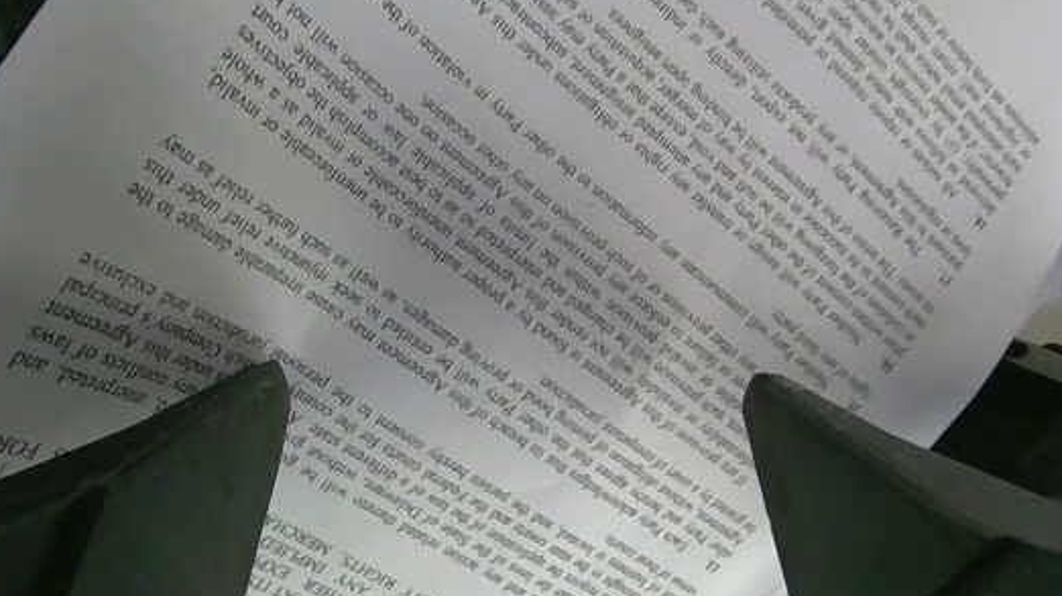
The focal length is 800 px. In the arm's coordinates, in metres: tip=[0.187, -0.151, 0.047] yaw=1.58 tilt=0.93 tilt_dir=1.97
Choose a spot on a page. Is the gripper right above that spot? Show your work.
Page: pixel (538, 118)
Where the gripper would land: (448, 352)
Gap right in the picture ≈ 0.024 m
Gap up in the picture ≈ 0.042 m
Picture right, in the arm's axes = (cos(yaw), sin(yaw)) = (cos(1.58), sin(1.58)) = (-0.009, 1.000)
Picture up, in the arm's axes = (-sin(yaw), cos(yaw)) = (-1.000, -0.009)
Move = gap right * picture right + gap up * picture up = 0.024 * (-0.009, 1.000) + 0.042 * (-1.000, -0.009) = (-0.042, 0.024) m
Target = tip + move = (0.187, -0.151) + (-0.042, 0.024) = (0.145, -0.127) m
Distance to move = sqrt((-0.042)^2 + 0.024^2) = 0.048 m
Lined up (within 0.02 m)? 0.048 >= 0.02, so no
